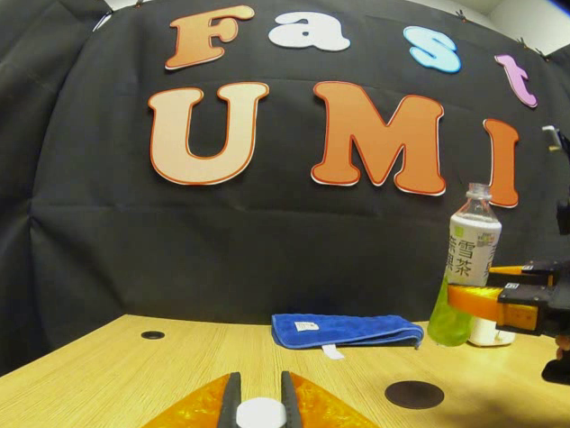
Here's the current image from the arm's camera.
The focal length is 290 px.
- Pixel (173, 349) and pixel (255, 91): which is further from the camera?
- pixel (255, 91)
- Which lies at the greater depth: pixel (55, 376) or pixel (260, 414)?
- pixel (55, 376)
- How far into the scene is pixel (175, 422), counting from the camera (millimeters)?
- around 76 millimetres
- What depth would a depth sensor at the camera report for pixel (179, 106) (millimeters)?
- around 692 millimetres
